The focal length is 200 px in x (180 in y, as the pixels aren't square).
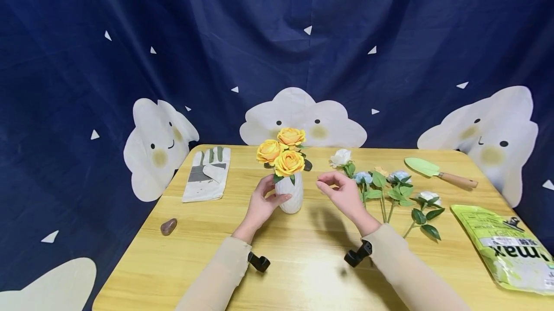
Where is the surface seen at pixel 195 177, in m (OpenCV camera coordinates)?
(-0.284, 0.086, 0.686)

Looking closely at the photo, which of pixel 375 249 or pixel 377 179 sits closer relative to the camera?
pixel 375 249

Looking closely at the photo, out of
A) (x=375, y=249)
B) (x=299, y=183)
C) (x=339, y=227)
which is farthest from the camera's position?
(x=339, y=227)

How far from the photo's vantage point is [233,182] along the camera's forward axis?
2.146ft

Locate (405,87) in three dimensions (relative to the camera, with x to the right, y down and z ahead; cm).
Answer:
(35.6, -21.4, 57.4)

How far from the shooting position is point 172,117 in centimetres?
74.4

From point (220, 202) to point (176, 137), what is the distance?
1.083 ft

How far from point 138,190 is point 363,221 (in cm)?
56.5

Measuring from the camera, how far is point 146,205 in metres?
0.59

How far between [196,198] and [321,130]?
19.01 inches

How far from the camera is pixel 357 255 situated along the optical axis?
39.2 cm

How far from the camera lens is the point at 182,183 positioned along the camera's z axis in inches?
26.54

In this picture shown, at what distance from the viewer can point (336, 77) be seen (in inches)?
22.46

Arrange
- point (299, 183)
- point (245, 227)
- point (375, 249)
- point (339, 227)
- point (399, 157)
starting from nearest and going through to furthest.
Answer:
point (375, 249) < point (245, 227) < point (299, 183) < point (339, 227) < point (399, 157)

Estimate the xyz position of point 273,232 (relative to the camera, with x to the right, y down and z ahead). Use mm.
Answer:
(-15, 226, 536)

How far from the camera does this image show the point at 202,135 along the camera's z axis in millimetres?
800

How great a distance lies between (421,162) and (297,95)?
0.48 metres

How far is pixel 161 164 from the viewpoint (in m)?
0.65

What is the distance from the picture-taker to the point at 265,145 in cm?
38.9

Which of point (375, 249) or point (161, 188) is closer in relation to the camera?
point (375, 249)

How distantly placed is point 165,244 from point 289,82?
595mm

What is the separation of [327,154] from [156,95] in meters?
0.62

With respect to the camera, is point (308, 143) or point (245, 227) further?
point (308, 143)
